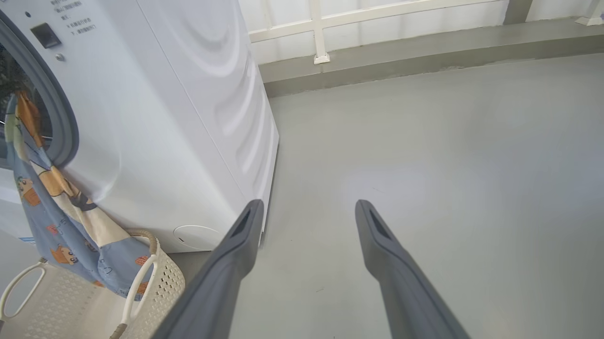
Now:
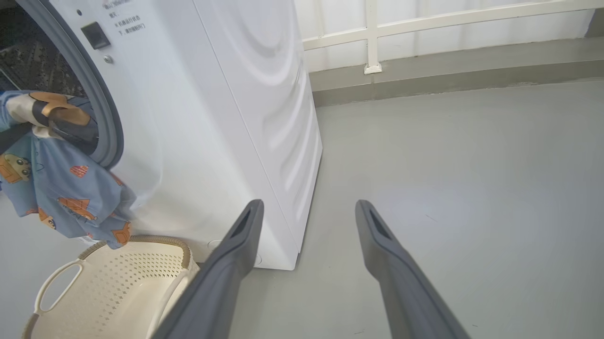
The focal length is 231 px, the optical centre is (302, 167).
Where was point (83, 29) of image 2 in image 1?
[32, 30]
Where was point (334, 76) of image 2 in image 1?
[287, 66]
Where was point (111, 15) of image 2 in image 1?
[63, 17]
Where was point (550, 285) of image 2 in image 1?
[467, 230]
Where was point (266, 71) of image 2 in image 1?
[214, 64]
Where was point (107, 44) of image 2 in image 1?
[58, 43]
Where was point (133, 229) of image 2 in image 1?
hidden
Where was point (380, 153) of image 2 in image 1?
[331, 137]
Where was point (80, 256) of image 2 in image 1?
[41, 259]
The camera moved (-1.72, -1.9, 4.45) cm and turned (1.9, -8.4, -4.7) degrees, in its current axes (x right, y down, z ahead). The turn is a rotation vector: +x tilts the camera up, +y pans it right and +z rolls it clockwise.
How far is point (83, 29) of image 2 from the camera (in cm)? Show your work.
In image 1: (32, 30)
Lens distortion: too large to triangulate
Depth: about 19.8 cm
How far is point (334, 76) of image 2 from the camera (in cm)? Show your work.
In image 1: (287, 66)
Lens distortion: small
Without the rotation = (287, 66) rotated by (-1.9, 8.4, 4.7) degrees = (329, 75)
Parallax in x = 329 - 334 = -5 px, too small to triangulate
Depth: about 89.4 cm
